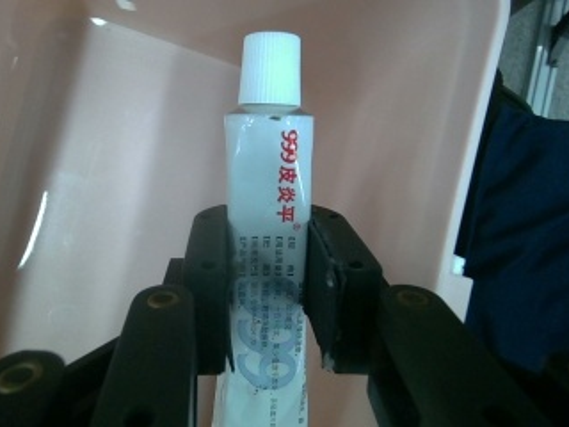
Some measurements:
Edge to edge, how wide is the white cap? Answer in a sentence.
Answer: The width across the white cap works out to 1.4 centimeters.
